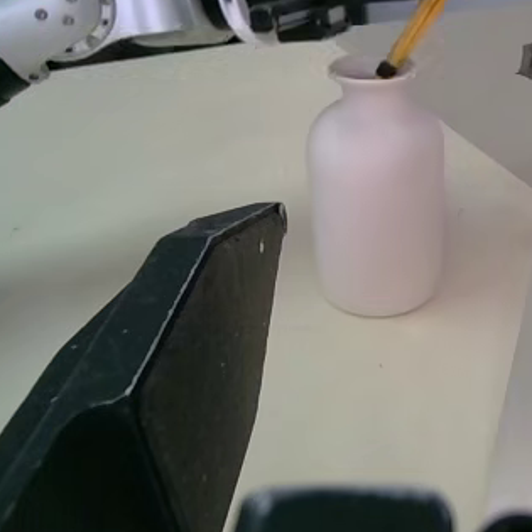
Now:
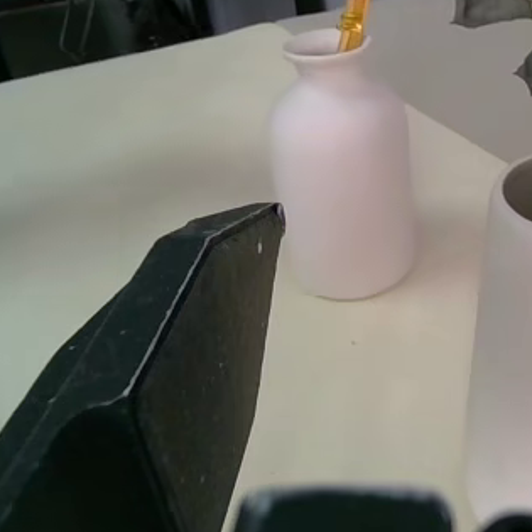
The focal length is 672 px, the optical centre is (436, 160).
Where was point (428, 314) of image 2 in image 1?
[456, 343]
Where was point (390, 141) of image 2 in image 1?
[434, 169]
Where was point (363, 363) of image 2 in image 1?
[390, 387]
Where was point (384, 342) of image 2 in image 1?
[411, 367]
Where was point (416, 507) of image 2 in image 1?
on the gripper
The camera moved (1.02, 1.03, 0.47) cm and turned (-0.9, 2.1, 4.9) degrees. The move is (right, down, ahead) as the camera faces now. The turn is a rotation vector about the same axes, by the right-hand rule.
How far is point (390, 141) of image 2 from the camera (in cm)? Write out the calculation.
In image 1: (434, 169)
Lens distortion: small
Without the rotation = (434, 169) rotated by (0.9, -2.1, -4.9) degrees = (410, 160)
Parallax in x = 410 - 390 = 20 px
Pixels from centre = 410 - 436 = -26 px
Depth = (focal length × move right - pixels from centre × move ahead) / parallax = (672 × 1.02 - (-26) × 0.47) / 20 = (685.44 - (-12.22)) / 20 = 697.66 / 20 = 34.9 cm
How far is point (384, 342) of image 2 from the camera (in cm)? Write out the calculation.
In image 1: (411, 367)
Lens distortion: small
Without the rotation = (411, 367) rotated by (0.9, -2.1, -4.9) degrees = (404, 358)
Parallax in x = 404 - 384 = 20 px
Pixels from centre = 404 - 436 = -32 px
Depth = (focal length × move right - pixels from centre × move ahead) / parallax = (672 × 1.02 - (-32) × 0.47) / 20 = (685.44 - (-15.04)) / 20 = 700.48 / 20 = 35.0 cm
